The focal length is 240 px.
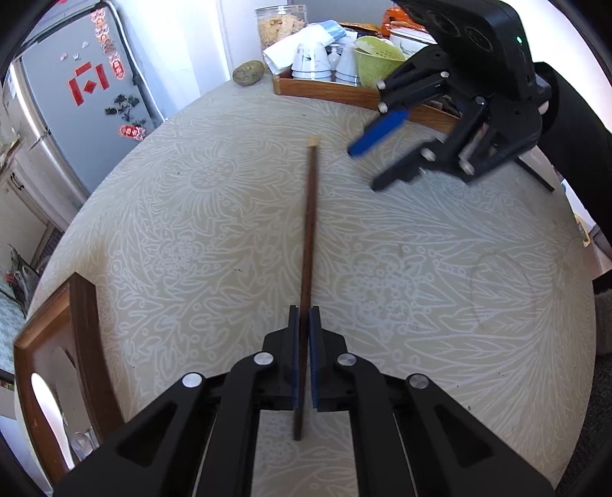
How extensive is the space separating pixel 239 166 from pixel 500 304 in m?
0.25

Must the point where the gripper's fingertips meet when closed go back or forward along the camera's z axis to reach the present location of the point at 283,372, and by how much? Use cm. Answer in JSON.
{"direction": "back", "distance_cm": 5.5}

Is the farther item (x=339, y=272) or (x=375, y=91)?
(x=375, y=91)

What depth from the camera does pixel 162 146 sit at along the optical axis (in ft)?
0.80

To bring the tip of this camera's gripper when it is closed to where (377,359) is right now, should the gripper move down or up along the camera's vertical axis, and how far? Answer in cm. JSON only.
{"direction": "down", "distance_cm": 2.4}

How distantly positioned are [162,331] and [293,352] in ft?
0.33

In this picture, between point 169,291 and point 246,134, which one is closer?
point 169,291

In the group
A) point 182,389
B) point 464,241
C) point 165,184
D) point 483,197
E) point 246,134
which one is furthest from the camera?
point 246,134

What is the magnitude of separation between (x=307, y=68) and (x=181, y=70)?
55.5 centimetres

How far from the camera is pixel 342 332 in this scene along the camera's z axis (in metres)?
0.12

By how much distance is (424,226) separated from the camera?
0.522ft

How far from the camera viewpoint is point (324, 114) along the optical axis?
0.818ft

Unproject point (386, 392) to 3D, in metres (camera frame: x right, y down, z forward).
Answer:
(0.026, 0.044, 0.061)

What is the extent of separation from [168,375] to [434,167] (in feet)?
0.70

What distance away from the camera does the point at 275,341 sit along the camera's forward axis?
3.67 inches

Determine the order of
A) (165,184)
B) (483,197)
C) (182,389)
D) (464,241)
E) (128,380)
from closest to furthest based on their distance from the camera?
(182,389), (128,380), (464,241), (483,197), (165,184)

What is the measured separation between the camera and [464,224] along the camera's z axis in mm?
158

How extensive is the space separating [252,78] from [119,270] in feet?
1.17

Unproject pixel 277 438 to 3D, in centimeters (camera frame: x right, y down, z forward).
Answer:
(-1.4, 9.9, 9.6)

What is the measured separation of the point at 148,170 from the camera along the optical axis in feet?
0.72

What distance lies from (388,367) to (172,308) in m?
0.14

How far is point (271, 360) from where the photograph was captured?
0.08 meters

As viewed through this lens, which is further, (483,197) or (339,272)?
(483,197)

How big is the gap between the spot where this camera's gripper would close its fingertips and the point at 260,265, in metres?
0.04

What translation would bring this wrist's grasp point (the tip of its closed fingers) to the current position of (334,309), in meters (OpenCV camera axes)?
(0.017, -0.002, 0.002)

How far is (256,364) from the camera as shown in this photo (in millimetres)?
75

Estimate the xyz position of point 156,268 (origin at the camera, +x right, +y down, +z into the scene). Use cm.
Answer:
(-11.2, 1.2, 15.2)
